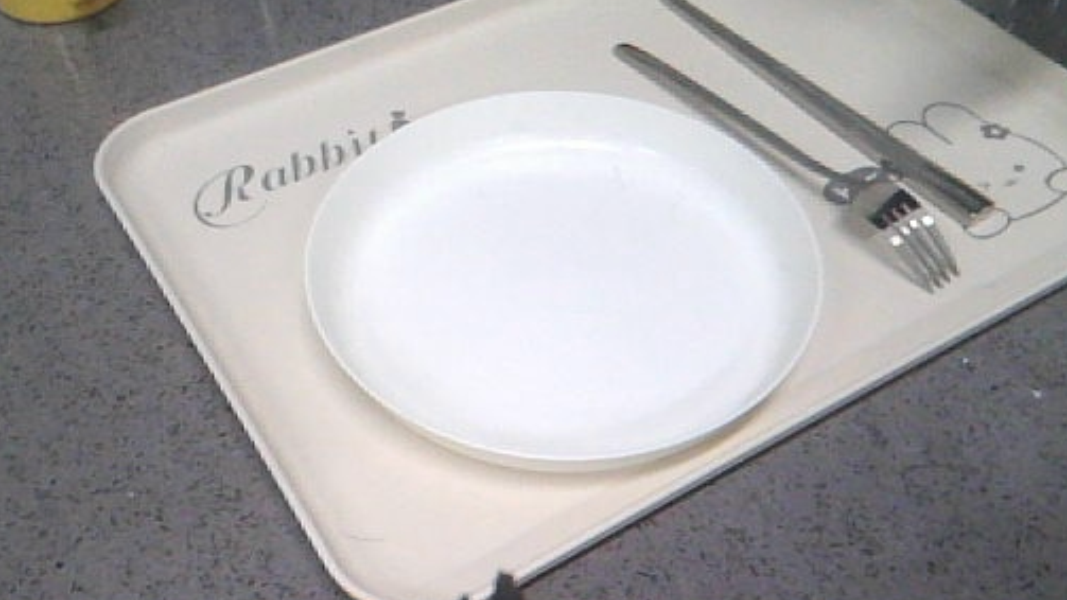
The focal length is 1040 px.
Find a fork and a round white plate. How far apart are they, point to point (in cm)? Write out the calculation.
Fork: at (889, 210), depth ~ 39.1 cm
Round white plate: at (558, 278), depth ~ 38.7 cm
Gap across the image ~ 12.6 cm
Depth gap = 39.1 - 38.7 = 0.4 cm
Straight-line distance = sqrt(gap across the image**2 + depth gap**2) = sqrt(12.6**2 + 0.4**2) = 12.6 cm
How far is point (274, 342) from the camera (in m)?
0.375
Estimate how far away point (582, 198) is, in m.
0.412
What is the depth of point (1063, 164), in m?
0.423
